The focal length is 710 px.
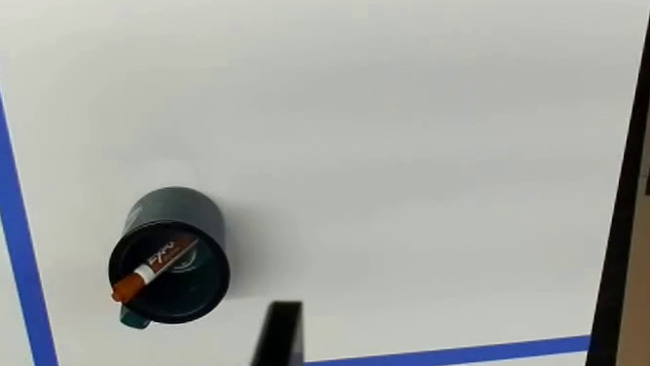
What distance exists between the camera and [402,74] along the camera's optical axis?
0.690 m

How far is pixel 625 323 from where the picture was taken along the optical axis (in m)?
1.857

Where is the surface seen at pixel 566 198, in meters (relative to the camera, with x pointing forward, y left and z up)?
(0.760, -0.260, -0.016)

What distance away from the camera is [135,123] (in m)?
0.680

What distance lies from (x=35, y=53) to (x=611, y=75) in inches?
21.30

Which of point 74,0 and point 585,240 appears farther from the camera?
point 585,240

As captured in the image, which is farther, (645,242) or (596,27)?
(645,242)

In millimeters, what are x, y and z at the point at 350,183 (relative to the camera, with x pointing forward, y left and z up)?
(726, -27, -1)

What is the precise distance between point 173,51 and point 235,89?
2.51 inches

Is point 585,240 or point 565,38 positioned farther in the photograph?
point 585,240

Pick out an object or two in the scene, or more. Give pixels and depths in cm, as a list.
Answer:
- marker (162, 262): 64.9 cm

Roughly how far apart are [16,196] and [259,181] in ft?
0.752

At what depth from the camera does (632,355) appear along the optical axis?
1899mm

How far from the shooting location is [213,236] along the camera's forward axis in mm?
646

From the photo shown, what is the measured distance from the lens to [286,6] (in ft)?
2.153

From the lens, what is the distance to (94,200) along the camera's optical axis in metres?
0.702

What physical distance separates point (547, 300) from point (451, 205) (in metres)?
0.177

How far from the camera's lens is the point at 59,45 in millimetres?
647
